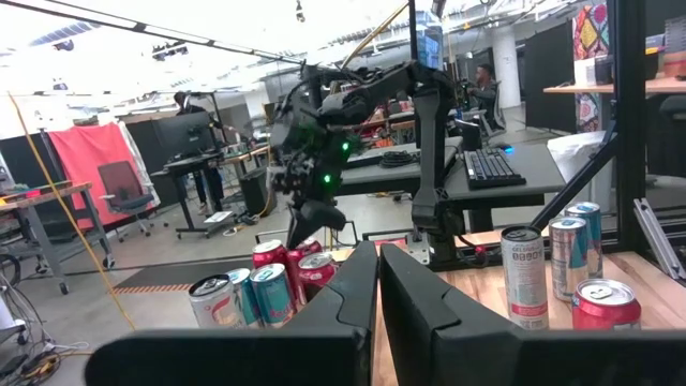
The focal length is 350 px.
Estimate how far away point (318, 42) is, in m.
5.216
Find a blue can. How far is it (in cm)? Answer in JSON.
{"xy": [268, 277], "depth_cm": 49.7}
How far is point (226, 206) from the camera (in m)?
4.829
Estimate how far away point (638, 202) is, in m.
0.647
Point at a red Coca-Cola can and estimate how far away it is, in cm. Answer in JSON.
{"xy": [606, 307], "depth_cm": 37.8}
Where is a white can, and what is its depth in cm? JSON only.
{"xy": [520, 237], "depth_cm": 50.6}
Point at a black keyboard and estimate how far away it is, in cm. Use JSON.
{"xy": [491, 173], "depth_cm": 106.6}
